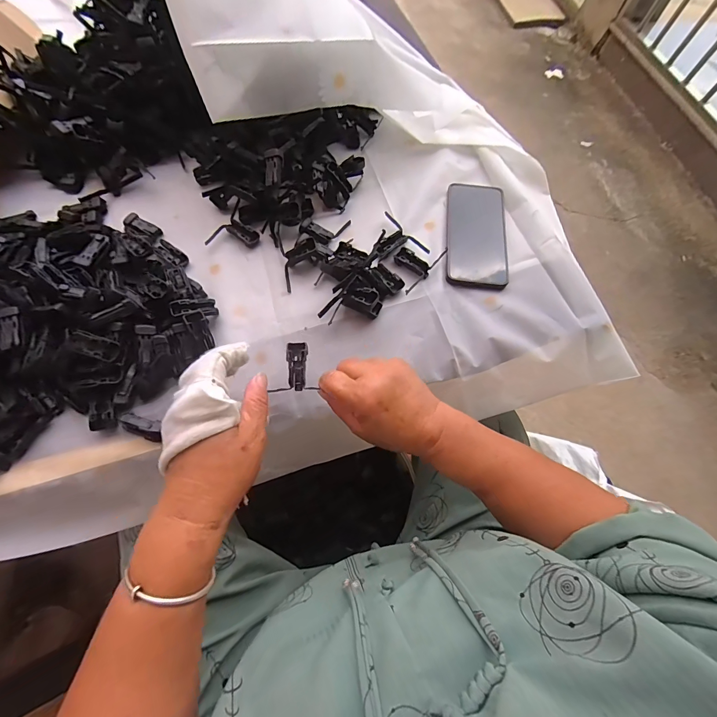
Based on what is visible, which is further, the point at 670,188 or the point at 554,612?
the point at 670,188

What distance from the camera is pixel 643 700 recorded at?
157 mm

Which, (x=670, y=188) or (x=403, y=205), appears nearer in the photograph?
(x=403, y=205)

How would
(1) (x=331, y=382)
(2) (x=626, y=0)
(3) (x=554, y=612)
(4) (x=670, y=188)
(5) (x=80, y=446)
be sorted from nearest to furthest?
(3) (x=554, y=612), (1) (x=331, y=382), (5) (x=80, y=446), (4) (x=670, y=188), (2) (x=626, y=0)

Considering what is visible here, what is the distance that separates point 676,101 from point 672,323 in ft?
3.124

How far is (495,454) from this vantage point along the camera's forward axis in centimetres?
30.2

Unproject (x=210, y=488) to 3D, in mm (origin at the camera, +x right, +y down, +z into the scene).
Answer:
(-103, 90, 240)

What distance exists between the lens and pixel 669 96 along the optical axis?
1358mm

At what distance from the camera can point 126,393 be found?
0.353 metres

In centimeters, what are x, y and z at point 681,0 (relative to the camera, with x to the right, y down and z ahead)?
(126.3, -140.2, 135.5)

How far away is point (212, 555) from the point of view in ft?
0.790

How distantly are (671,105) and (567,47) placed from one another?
0.636 metres

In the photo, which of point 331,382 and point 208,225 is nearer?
point 331,382

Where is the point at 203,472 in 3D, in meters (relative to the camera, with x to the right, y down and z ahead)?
(-0.108, 0.079, 0.241)

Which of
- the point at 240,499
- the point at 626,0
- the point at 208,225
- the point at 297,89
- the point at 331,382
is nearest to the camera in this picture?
the point at 240,499

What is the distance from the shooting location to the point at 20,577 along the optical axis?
0.698m

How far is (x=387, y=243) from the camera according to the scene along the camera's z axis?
1.459ft

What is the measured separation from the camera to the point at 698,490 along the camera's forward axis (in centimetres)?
88.5

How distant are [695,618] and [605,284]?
3.874 ft

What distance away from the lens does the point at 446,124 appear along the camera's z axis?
0.521m

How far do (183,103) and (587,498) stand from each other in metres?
0.654

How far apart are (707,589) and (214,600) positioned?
0.399 metres

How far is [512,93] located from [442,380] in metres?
1.721
